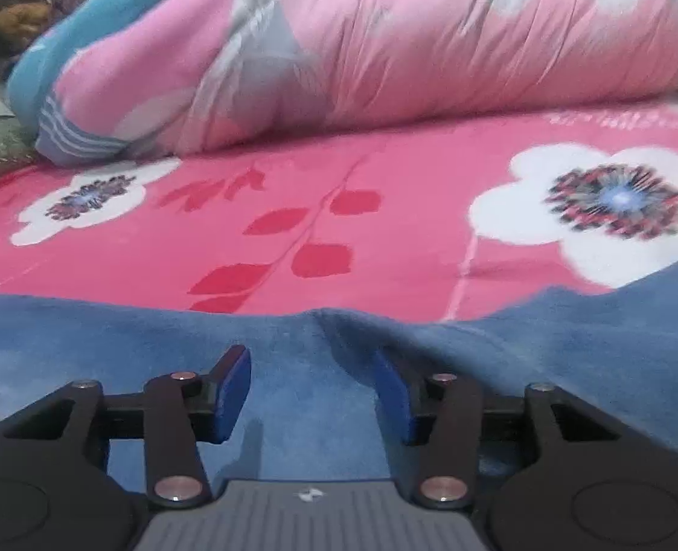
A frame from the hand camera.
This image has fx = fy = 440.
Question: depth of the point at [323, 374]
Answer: The camera is 7.3 inches from the point at [323, 374].

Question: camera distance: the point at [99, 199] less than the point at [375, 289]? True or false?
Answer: False.

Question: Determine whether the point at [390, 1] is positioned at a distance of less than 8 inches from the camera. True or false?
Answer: False.

